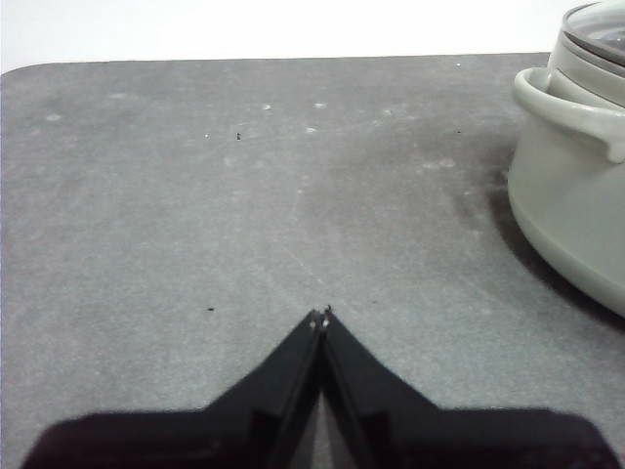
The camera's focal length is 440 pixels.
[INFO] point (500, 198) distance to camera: 37 centimetres
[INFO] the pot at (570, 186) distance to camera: 25 centimetres
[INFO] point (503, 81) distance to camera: 60 centimetres
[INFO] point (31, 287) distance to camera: 28 centimetres
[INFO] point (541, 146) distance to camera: 27 centimetres
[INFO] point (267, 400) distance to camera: 8 centimetres
